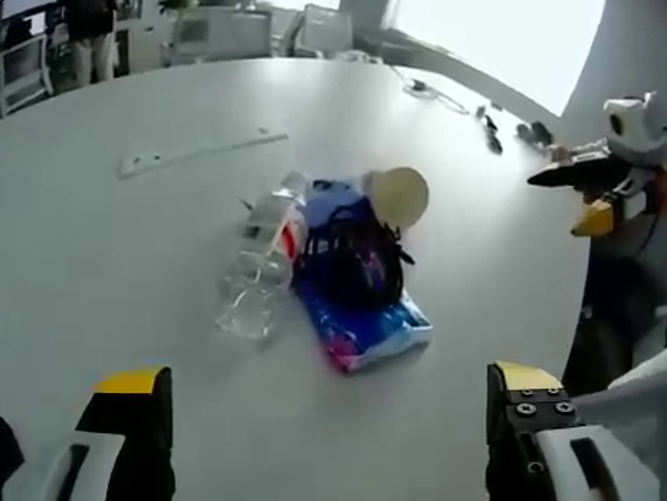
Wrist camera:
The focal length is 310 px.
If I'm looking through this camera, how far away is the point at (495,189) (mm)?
~577mm

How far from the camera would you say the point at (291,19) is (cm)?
~286.0cm

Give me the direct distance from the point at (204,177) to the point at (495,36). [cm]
~245.4cm

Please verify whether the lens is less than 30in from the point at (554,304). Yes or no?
Yes

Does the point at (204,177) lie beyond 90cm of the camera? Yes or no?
No

